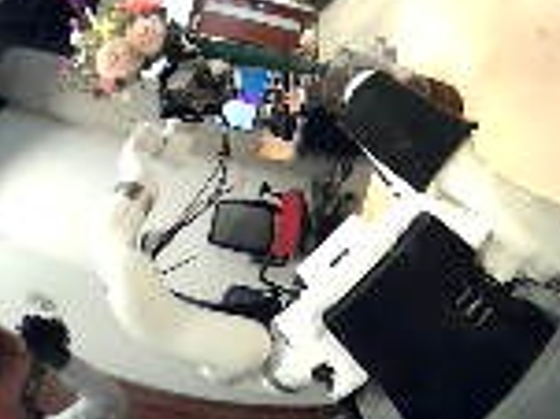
Pixel (428,83) or pixel (12,120), farther from camera?
A) pixel (428,83) B) pixel (12,120)
B
Pixel (5,127) or pixel (309,20), farther from camera?
A) pixel (309,20) B) pixel (5,127)
A
Pixel (228,24) or pixel (38,242), farther from camera?
A) pixel (228,24) B) pixel (38,242)
A
Based on this photo, what's the distance between pixel (38,242) and pixel (5,127)?
A) 1.0 m B) 2.3 m C) 1.5 m
C
